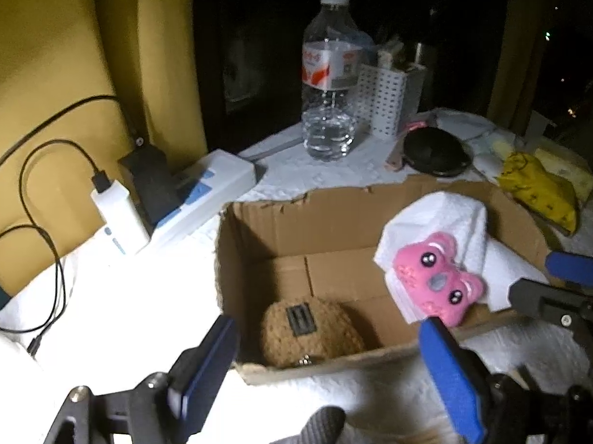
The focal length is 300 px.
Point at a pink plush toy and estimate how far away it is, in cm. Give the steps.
Pixel: (439, 289)
Edge pixels: (410, 299), (458, 267)
Apparent size = sqrt((458 - 410)**2 + (299 - 267)**2) = 58 px
Actual size ~ 4.5 cm
Distance = focal length * actual size / apparent size = 300 * 4.5 / 58 = 23.3 cm
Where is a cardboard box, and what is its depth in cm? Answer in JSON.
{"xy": [313, 245], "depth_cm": 26.1}
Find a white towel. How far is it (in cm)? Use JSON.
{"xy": [458, 215], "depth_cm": 21.9}
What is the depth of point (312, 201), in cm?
23.0
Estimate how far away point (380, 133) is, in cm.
43.5
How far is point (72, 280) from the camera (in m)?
0.22
